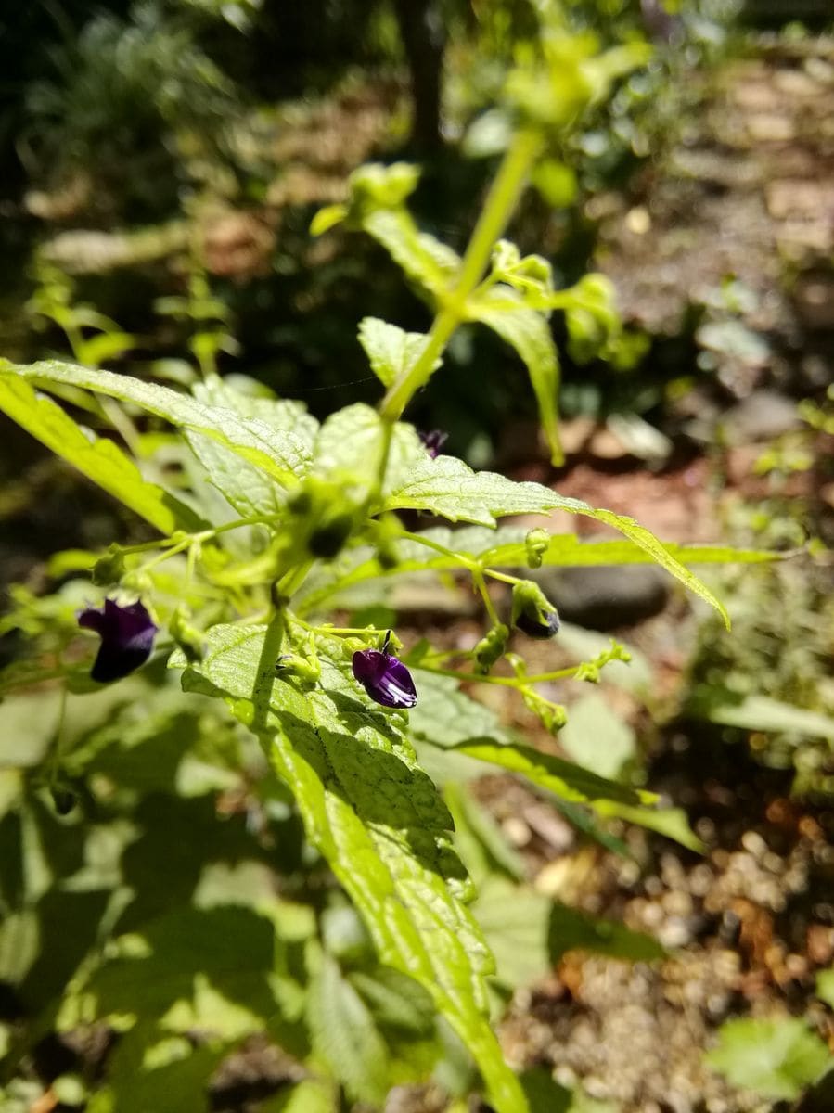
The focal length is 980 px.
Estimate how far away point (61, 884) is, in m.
0.254
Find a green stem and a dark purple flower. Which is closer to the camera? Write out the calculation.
Green stem: at (468, 271), depth ≈ 13.1 cm
Dark purple flower: at (120, 638), depth ≈ 15.9 cm
Compare the depths: 13.1 < 15.9
Closer to the camera: green stem
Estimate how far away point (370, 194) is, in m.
0.130
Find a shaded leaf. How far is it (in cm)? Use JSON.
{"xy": [550, 773], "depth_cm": 19.1}
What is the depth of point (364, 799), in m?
0.145
